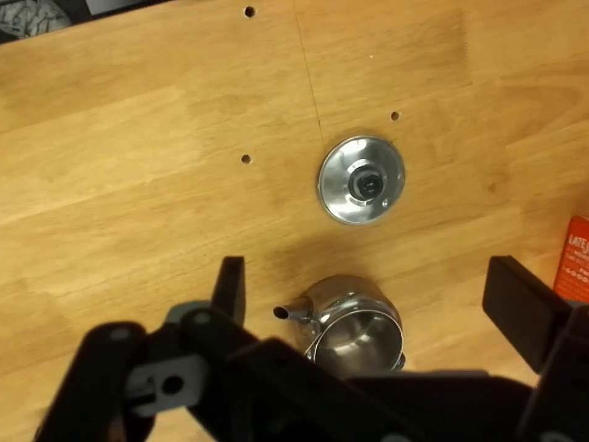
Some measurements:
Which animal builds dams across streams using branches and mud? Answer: The beaver
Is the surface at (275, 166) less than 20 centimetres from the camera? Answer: no
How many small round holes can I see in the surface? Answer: Three holes
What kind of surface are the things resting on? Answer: They are resting on a light brown wooden surface.
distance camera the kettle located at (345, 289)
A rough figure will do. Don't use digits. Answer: forty-eight centimetres
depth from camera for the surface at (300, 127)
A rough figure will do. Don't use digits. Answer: forty-five centimetres
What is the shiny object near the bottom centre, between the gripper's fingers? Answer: An open metal kettle
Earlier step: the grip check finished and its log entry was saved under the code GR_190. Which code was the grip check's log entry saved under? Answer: The log entry was saved under the code GR_190.
